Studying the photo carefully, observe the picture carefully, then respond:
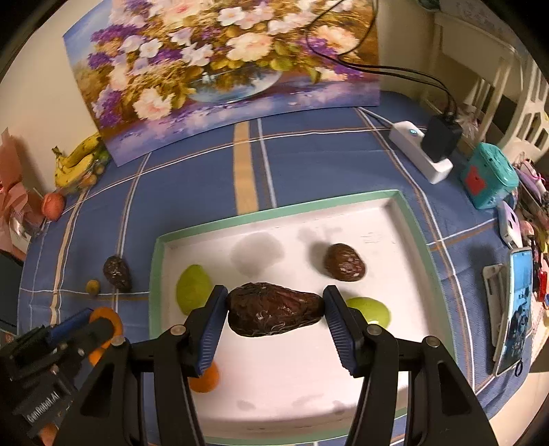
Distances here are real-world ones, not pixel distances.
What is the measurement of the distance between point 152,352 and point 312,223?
0.208 meters

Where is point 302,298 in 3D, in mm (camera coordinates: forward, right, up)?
(110, 16, -34)

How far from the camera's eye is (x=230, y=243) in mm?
242

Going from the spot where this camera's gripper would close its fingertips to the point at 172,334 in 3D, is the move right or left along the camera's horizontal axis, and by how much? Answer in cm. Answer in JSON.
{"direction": "left", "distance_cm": 4.2}

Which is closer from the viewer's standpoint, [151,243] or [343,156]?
[151,243]

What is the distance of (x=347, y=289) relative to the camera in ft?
0.658

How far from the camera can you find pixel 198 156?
324 mm

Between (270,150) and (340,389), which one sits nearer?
(340,389)

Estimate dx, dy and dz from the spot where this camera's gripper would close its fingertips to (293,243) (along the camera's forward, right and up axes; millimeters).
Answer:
(103, 21, 28)

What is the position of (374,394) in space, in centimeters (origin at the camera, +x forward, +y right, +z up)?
(4.4, 3.0, -4.7)

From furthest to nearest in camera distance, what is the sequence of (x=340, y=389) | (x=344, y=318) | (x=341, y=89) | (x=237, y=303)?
1. (x=341, y=89)
2. (x=340, y=389)
3. (x=237, y=303)
4. (x=344, y=318)

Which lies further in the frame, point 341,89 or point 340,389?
point 341,89

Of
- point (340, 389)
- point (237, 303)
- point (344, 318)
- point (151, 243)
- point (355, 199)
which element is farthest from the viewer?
point (151, 243)

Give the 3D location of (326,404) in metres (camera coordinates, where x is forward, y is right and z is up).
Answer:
(0.150, 0.051, -0.163)

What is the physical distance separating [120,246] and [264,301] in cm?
28.5

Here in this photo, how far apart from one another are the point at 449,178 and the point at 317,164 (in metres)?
0.229

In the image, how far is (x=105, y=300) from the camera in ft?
0.754

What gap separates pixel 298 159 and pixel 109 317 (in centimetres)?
29.3

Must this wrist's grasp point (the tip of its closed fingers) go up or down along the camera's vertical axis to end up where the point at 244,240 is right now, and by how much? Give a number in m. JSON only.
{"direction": "up", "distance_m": 0.031}

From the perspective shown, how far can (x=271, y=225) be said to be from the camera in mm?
241

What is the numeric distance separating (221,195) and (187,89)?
22.7 centimetres

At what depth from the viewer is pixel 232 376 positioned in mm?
174

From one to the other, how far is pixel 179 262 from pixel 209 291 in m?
0.070

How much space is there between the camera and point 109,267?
22.2cm

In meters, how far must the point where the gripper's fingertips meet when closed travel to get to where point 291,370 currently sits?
0.103

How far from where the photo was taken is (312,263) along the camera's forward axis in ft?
0.716

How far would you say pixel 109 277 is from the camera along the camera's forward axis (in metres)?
0.219
